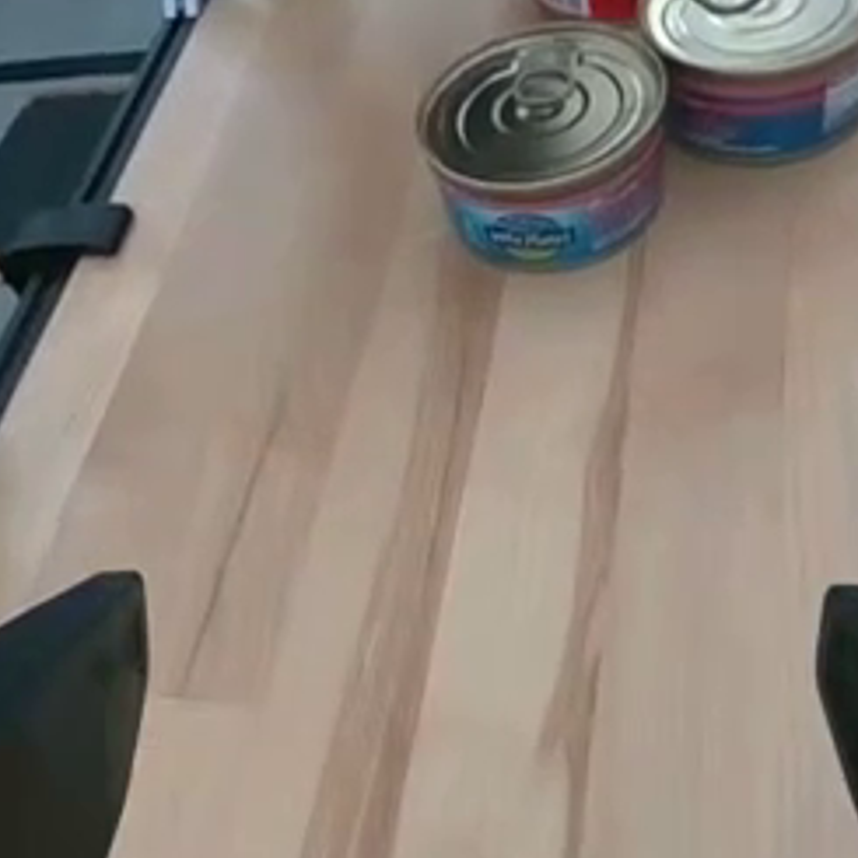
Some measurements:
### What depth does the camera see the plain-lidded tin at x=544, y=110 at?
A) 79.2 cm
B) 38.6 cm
B) 38.6 cm

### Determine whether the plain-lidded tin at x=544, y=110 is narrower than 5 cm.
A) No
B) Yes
A) No

